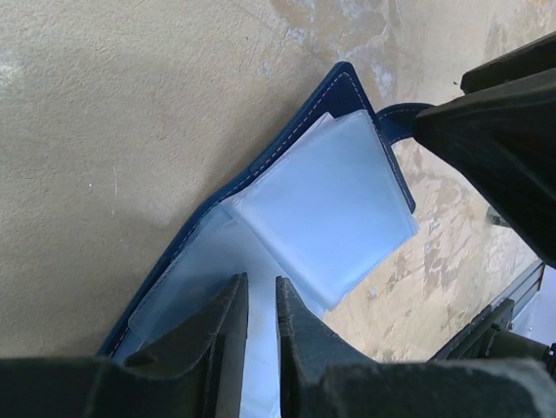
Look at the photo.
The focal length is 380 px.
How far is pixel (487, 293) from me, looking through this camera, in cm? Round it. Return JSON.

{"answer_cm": 45}

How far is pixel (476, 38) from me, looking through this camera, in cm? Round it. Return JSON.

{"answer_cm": 28}

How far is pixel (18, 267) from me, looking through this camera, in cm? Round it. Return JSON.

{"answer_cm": 10}

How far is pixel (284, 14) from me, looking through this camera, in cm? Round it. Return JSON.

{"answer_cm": 15}

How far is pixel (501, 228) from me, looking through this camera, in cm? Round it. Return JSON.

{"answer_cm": 44}

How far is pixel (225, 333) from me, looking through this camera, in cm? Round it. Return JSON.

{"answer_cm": 9}

